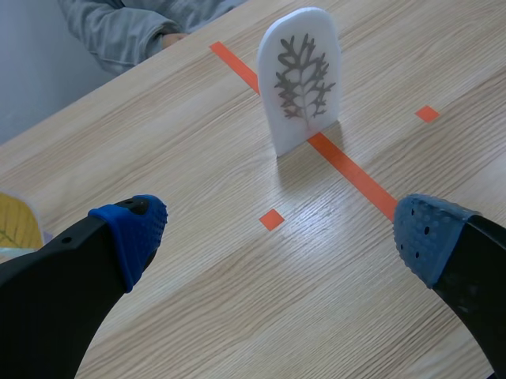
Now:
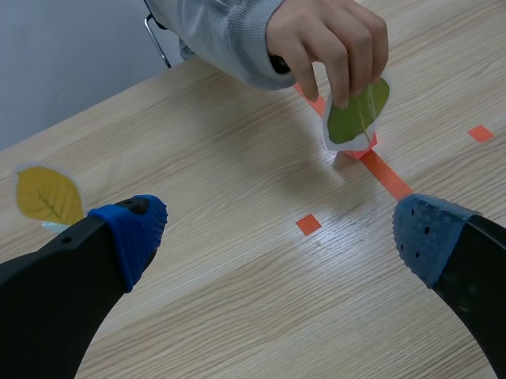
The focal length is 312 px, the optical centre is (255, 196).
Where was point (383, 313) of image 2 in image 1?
[350, 298]
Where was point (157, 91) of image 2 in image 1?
[109, 100]
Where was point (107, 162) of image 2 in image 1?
[62, 178]
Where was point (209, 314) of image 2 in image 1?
[181, 321]
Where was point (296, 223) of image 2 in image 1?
[260, 219]
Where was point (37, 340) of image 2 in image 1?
on the gripper
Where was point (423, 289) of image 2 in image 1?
[385, 270]
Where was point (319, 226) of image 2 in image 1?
[282, 220]
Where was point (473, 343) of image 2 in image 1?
[435, 315]
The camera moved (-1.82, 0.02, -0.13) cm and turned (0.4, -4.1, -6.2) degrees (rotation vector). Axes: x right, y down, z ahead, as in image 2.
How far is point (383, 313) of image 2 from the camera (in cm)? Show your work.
In image 1: (350, 298)
Lens distortion: small
Without the rotation = (350, 298) rotated by (-0.4, 4.1, 6.2) degrees = (363, 314)
Disparity in x = 363 - 383 = -20 px
Pixels from centre = 363 - 255 = 108 px
Depth = (focal length · move right - pixels from centre · move ahead) / disparity = (312 · (-1.82) - 108 · (-0.13)) / (-20) = (-567.84 - (-14.04)) / (-20) = -553.8 / (-20) = 27.7 cm
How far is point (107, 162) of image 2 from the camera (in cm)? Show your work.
In image 1: (62, 178)
Lens distortion: small
Without the rotation = (62, 178) rotated by (-0.4, 4.1, 6.2) degrees = (94, 162)
Disparity in x = 94 - 107 = -13 px
Pixels from centre = 94 - 255 = -161 px
Depth = (focal length · move right - pixels from centre · move ahead) / disparity = (312 · (-1.82) - (-161) · (-0.13)) / (-13) = (-567.84 - 20.93) / (-13) = -588.77 / (-13) = 45.3 cm
